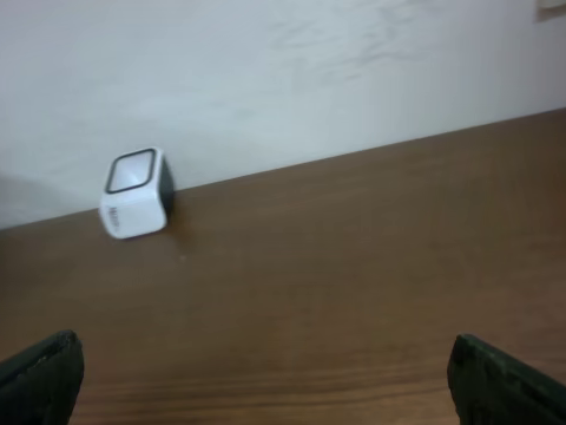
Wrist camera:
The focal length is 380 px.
Input: I wonder if pixel [163, 161] is further away from the camera than pixel [372, 353]. Write 1 for yes and 0 for no.
Output: 1
Input: Tell me the distance between the camera and pixel [97, 275].
Output: Approximately 18.9 in
Input: In this picture, how far from the camera is pixel [421, 138]?
Output: Approximately 23.7 in
Input: Pixel [316, 338] and pixel [38, 235]: which one is nearer to the camera?
Output: Pixel [316, 338]
Input: the depth at pixel [183, 381]?
Output: Approximately 12.1 in
